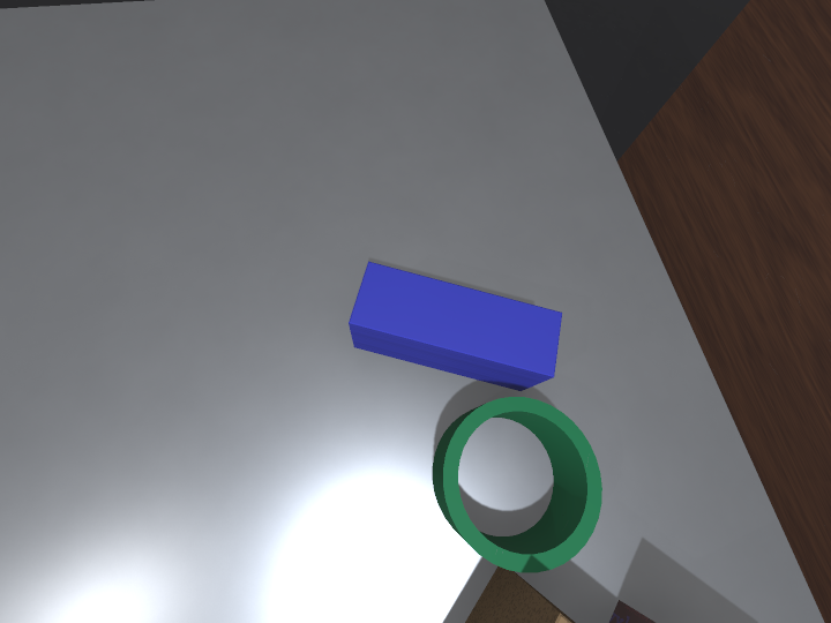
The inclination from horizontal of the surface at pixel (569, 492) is 90°.
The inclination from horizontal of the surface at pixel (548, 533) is 90°.
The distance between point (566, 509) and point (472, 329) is 5 in.
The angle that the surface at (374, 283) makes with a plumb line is 90°.
